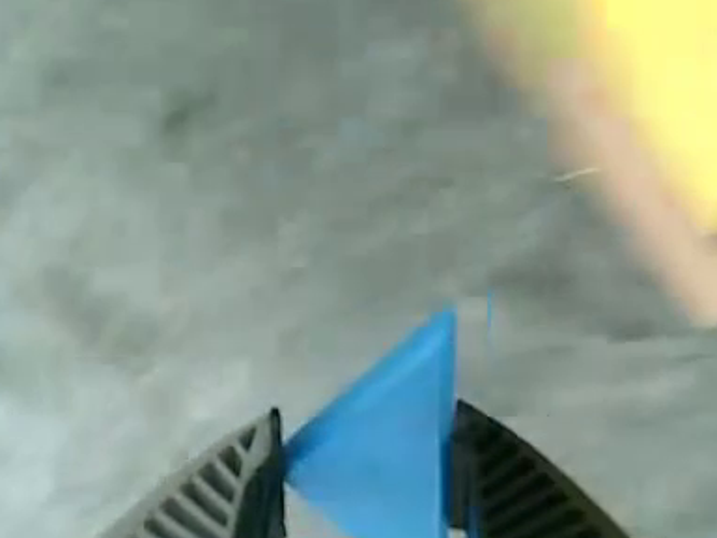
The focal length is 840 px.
Prompt: How far from the camera would you say the surface at (243, 170) is?
a: 139 millimetres
b: 55 millimetres
c: 87 millimetres
Response: a

Prompt: How far into the scene is the surface at (323, 396), counting from the camera?
a: 154 millimetres
b: 102 millimetres
c: 68 millimetres
d: 232 millimetres
Response: a

Prompt: Say the depth of the surface at (531, 260).
a: 288 millimetres
b: 144 millimetres
Response: b

Prompt: What's the distance to the surface at (211, 505) from the camera position?
a: 48 millimetres
b: 105 millimetres
Response: b

Prompt: Please determine how far apart the surface at (577, 327) and the surface at (243, 170) are.
a: 134 millimetres
b: 578 millimetres
c: 278 millimetres
d: 64 millimetres
Response: d

Prompt: Work out how far the surface at (221, 406) is from the camera's viewpoint.
a: 224 millimetres
b: 326 millimetres
c: 155 millimetres
d: 107 millimetres
Response: c

